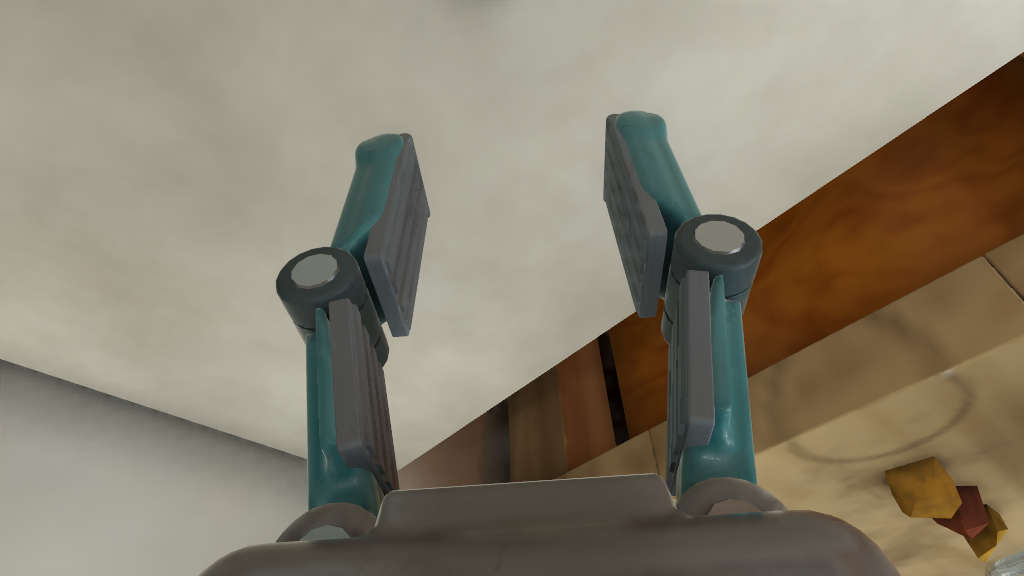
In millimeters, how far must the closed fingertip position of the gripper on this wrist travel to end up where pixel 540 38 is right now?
100

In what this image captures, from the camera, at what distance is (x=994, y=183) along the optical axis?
0.395 metres

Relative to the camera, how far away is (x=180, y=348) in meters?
0.324

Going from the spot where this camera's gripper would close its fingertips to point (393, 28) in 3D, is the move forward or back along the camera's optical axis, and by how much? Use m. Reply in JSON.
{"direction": "forward", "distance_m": 0.068}

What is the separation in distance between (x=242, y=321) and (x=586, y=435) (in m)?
0.303

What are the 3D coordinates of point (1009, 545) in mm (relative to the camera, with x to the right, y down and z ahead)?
(366, 189, 421)

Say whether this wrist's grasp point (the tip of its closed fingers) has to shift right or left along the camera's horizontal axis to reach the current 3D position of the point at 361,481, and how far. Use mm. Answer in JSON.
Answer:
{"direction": "left", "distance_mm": 22}

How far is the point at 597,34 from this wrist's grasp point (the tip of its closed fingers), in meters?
0.105

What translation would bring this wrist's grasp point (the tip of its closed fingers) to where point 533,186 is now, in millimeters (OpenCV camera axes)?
(9, -24, 118)

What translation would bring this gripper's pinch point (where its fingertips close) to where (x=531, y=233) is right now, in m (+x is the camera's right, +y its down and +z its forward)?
(0.009, -0.005, 0.137)

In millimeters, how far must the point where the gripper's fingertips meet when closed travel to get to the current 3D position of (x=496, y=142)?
109

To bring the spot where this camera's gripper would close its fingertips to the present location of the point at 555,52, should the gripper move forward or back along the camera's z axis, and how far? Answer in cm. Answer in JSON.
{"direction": "forward", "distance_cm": 7.6}

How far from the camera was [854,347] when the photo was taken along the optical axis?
0.969ft

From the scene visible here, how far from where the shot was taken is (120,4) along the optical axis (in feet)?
0.637

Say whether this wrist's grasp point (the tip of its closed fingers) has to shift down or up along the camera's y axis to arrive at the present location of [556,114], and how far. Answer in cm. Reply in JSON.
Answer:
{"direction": "up", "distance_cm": 4.8}

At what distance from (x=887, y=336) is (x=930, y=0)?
15.6 centimetres

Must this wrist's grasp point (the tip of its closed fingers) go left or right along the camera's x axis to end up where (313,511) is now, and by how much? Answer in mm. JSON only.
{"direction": "left", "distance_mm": 25}

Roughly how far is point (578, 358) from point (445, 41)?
39.7 centimetres

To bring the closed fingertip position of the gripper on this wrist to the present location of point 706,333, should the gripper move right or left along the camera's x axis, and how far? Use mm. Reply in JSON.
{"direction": "right", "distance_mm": 29}

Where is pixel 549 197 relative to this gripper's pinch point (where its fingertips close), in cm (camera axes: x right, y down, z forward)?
(1.6, -2.0, 12.2)
